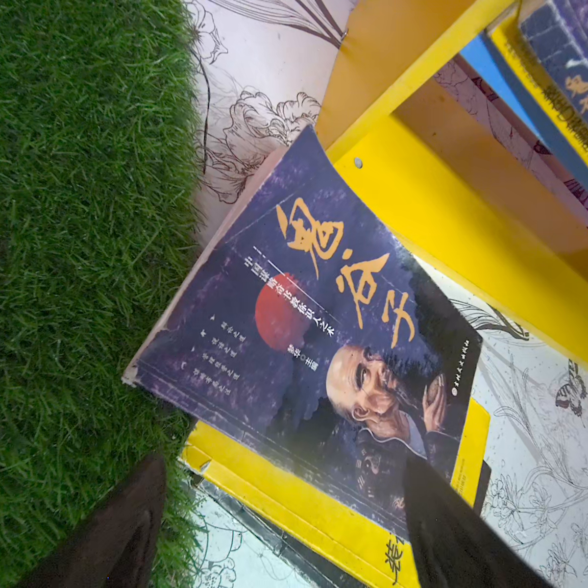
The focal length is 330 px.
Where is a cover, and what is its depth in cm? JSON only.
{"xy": [313, 346], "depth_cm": 18.5}
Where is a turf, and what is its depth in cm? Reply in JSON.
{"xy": [15, 170], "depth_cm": 15.7}
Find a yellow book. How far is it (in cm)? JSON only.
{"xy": [509, 41], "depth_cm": 14.5}
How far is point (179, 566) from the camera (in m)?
0.153
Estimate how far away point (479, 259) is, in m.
0.345
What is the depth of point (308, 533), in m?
0.183
